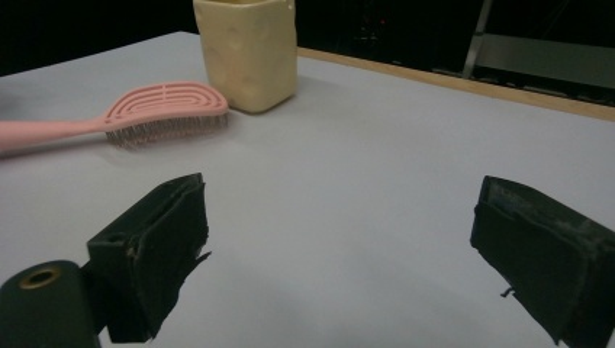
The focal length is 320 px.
> Is it the case that the point at (470, 23) is closer to the camera than the point at (248, 15)?
No
> distance from camera to the point at (447, 135)? Roughly is fine.
31 cm
> What's the z-distance of the point at (193, 52) from the camera? Roughly is fine.
54 cm
> between the point at (509, 250) and the point at (486, 55) which is further from camera
The point at (486, 55)
